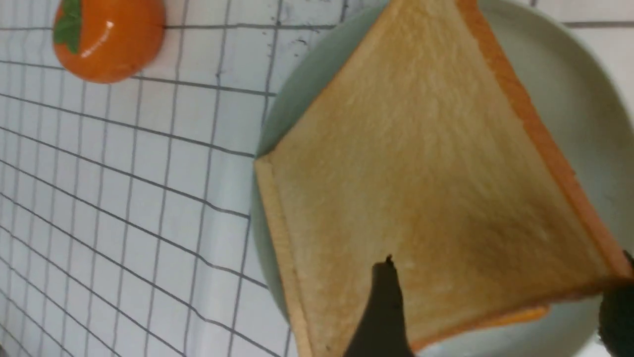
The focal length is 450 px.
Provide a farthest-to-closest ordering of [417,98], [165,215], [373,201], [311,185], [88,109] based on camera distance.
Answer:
1. [88,109]
2. [165,215]
3. [311,185]
4. [373,201]
5. [417,98]

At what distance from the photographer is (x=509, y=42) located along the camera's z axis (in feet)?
0.606

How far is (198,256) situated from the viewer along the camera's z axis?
1.068 feet

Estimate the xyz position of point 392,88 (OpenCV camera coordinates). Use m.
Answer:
(0.024, -0.035, 0.162)

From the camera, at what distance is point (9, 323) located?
0.545 metres

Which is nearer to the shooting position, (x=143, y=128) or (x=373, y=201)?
(x=373, y=201)

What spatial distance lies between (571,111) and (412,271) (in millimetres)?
88

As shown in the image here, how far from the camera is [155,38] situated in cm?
32.4

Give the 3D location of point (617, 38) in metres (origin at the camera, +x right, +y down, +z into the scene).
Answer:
(0.108, -0.055, 0.167)

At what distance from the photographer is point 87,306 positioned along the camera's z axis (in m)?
0.427

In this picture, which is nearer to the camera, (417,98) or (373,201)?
(417,98)

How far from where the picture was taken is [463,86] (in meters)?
0.136

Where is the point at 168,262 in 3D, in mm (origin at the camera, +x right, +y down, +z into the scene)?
(-122, 58, 348)

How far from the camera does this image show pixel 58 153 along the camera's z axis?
0.458m

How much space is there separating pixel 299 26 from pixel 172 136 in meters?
0.139

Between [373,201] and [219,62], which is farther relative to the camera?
[219,62]

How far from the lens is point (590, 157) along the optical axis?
6.76 inches

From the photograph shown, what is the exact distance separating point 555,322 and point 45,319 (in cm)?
50.8

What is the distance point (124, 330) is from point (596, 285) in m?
0.382

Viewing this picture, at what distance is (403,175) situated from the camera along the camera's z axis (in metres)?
0.160

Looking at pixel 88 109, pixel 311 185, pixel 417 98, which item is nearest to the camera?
pixel 417 98

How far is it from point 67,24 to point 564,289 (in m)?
0.348

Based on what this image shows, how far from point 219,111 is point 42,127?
28.8 centimetres
